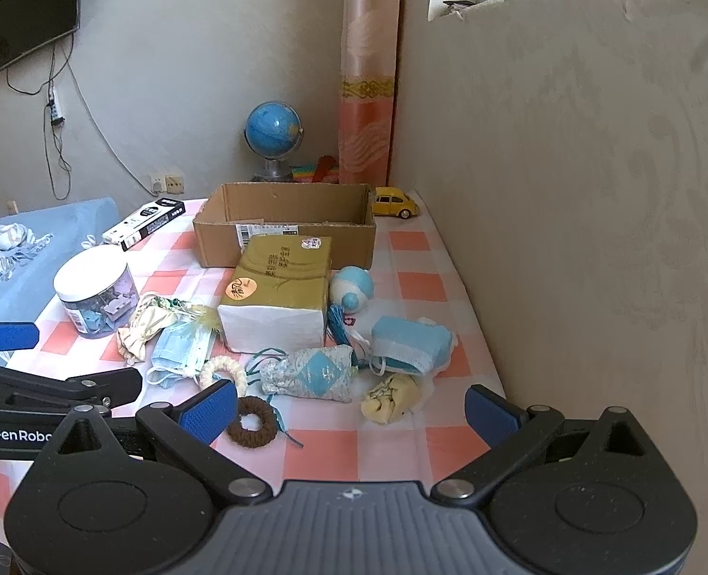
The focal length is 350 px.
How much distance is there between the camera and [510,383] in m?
0.309

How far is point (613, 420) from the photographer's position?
0.225 ft

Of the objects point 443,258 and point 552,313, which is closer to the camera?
point 552,313

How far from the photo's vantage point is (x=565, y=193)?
0.760ft

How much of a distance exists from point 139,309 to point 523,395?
399 mm

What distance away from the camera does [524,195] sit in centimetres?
29.5

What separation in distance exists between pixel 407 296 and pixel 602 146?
0.274 metres

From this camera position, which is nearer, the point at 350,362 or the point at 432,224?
the point at 350,362

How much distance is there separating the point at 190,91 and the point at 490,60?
4.172ft

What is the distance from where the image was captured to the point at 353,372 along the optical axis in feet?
0.972

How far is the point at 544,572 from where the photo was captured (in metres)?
0.032

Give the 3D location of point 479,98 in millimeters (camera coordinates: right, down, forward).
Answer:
(156, -238, 380)

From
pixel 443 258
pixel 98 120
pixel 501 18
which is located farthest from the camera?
pixel 98 120

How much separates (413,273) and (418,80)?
0.489m

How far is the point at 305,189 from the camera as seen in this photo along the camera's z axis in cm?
51.5

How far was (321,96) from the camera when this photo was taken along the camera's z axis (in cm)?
123.3

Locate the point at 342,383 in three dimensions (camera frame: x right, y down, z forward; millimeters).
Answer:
(-9, 80, 286)

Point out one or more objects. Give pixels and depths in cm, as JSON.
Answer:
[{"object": "sachet", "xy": [312, 374], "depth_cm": 28.3}, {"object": "gold tissue pack", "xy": [279, 282], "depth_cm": 32.3}, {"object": "checked worktop", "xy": [412, 448], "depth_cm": 25.3}]
